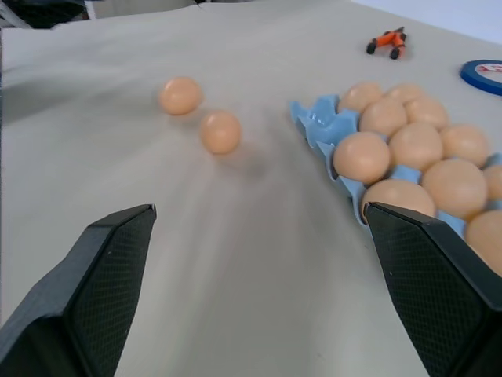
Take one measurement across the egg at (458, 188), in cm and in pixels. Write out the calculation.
True span: about 4.2 cm
Endpoints: (440, 162), (476, 213)
Apparent span = sqrt((476 - 440)^2 + (213 - 162)^2) = 62 px
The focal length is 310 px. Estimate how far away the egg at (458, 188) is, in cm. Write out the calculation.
Depth = focal length * true span / apparent span = 310 * 4.2 / 62 = 21.0 cm
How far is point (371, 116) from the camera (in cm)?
27.7
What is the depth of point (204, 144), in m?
0.292
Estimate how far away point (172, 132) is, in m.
0.329
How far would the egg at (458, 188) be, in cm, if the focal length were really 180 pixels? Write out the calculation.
Depth = focal length * true span / apparent span = 180 * 4.2 / 62 = 12.2 cm
